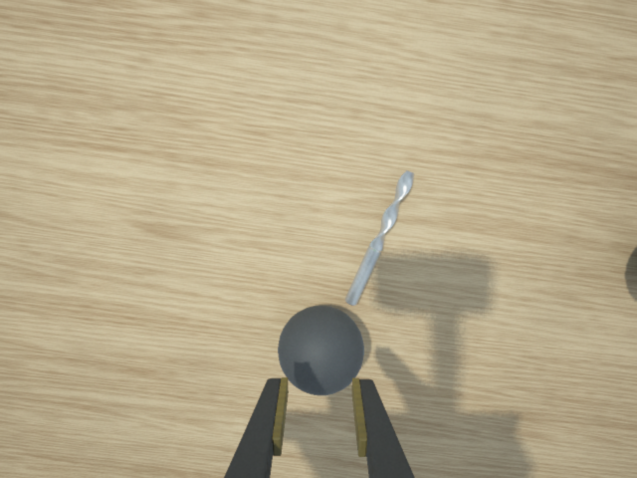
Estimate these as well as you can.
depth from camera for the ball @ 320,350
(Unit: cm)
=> Roughly 15.6 cm from the viewpoint.
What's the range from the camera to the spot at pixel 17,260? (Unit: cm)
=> It's about 18.6 cm away.
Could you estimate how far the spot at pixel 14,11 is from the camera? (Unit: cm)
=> It's 14.8 cm away.
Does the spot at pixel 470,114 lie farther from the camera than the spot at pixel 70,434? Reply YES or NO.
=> NO.
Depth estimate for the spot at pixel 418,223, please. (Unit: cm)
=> 17.7 cm from the camera.
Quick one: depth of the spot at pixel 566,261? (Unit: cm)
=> Roughly 18.3 cm.
